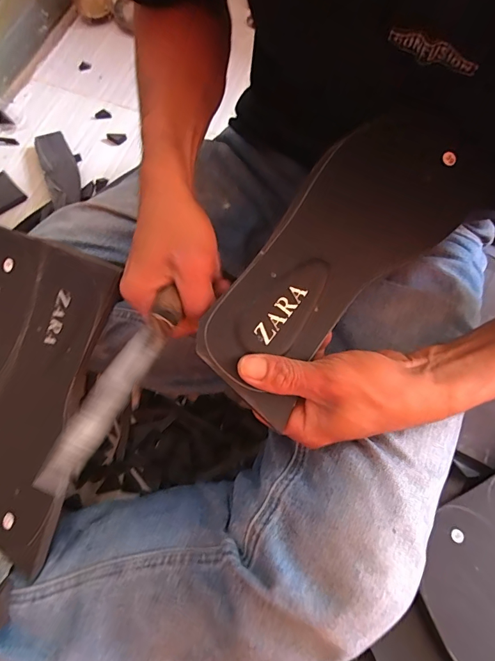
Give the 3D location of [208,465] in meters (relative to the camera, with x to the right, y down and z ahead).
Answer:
(-0.042, 0.147, 0.424)

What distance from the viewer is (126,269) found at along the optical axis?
10.42 inches

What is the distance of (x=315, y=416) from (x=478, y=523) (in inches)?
10.21

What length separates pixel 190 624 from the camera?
0.869 feet

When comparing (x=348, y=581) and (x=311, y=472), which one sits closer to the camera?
(x=348, y=581)

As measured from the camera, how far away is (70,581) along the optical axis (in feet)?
1.003

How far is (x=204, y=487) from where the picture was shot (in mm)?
321

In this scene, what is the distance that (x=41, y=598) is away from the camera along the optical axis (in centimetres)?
30.9

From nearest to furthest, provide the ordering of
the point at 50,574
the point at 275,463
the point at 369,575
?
the point at 369,575, the point at 275,463, the point at 50,574

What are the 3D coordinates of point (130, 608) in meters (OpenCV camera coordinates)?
(-0.084, 0.199, 0.282)

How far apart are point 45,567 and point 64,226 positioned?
30.2 cm

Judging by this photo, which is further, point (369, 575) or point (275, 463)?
point (275, 463)

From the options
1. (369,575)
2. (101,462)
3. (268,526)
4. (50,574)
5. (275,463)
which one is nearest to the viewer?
(369,575)

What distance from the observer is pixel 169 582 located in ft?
0.892

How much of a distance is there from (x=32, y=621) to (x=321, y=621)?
23.9 centimetres

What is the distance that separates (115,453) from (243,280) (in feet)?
0.977

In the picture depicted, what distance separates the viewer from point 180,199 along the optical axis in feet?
0.848

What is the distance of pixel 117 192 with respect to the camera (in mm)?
414

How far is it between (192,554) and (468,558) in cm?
26.5

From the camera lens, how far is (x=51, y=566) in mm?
319

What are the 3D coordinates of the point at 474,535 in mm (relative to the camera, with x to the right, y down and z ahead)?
(216, 195, 367)

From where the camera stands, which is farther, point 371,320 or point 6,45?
point 6,45

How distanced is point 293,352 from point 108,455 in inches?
11.78
